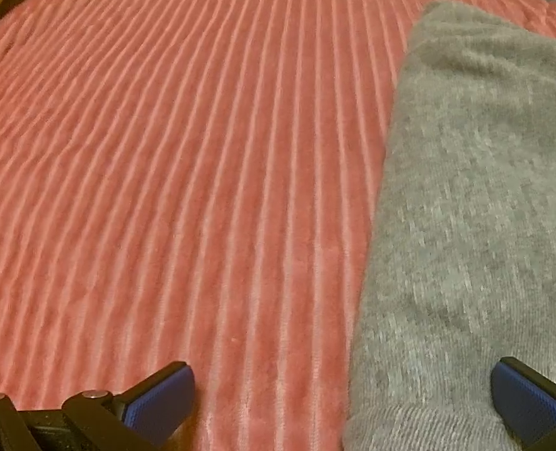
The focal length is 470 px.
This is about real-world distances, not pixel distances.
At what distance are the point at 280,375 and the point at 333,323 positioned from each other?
0.104ft

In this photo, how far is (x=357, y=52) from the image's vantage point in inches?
13.27

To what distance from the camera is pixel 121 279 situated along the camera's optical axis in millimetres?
209

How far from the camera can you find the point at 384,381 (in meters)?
0.123

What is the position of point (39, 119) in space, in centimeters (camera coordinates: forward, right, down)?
(29.6, -16.7, -7.5)

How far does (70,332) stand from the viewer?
193 mm

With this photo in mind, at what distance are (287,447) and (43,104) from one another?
11.22 inches

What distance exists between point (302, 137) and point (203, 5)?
21.8cm

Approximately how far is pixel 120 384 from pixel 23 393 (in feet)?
0.159

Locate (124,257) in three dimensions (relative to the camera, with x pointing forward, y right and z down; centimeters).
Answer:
(21.7, -7.3, 1.4)

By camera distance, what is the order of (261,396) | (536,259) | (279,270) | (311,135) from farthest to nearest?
(311,135), (279,270), (261,396), (536,259)

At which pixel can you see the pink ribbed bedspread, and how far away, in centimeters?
[117,162], 26.0 centimeters

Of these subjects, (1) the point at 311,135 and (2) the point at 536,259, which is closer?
(2) the point at 536,259

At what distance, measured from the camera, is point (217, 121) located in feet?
0.925

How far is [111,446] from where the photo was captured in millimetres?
76

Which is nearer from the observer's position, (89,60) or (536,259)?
(536,259)

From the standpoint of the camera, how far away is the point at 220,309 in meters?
0.198

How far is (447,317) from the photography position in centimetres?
13.1
